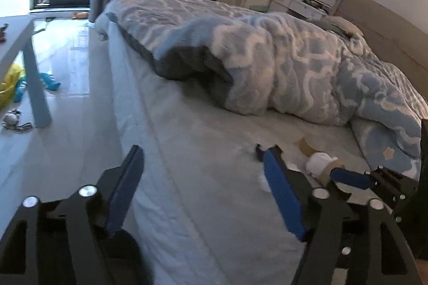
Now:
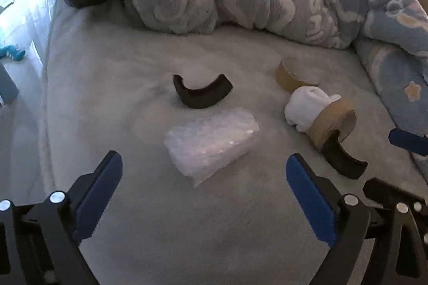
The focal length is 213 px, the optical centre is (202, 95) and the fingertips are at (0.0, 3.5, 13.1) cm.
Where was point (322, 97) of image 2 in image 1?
[328, 158]
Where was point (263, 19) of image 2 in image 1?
[293, 108]
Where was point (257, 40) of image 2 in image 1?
[287, 121]
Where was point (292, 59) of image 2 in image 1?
[309, 135]
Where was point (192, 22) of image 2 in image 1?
[254, 109]
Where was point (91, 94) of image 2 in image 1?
[208, 150]
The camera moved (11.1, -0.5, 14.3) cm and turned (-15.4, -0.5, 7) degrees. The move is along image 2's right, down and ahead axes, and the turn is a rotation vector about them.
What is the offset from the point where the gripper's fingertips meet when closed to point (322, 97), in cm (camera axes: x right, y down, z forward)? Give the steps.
Same point in image 1: (328, 158)
Lens distortion: too large to triangulate
Depth ≈ 17.0 cm
Right of the camera ≈ 10.9 cm
Down from the camera ≈ 0.2 cm
Offset = (right, down, depth) − fingertips = (10.9, 0.2, 17.0) − (0.0, 3.5, 13.1) = (10.9, -3.3, 3.9) cm
Between the fingers? no
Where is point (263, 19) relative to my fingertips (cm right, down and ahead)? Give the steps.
Same point in image 1: (293, 108)
Lens distortion: too large to triangulate
Depth ≈ 27.4 cm
Right of the camera ≈ 8.4 cm
Down from the camera ≈ -10.5 cm
Offset = (right, down, depth) − fingertips = (8.4, -10.5, 27.4) − (0.0, 3.5, 13.1) = (8.4, -14.0, 14.3) cm
Between the fingers? no
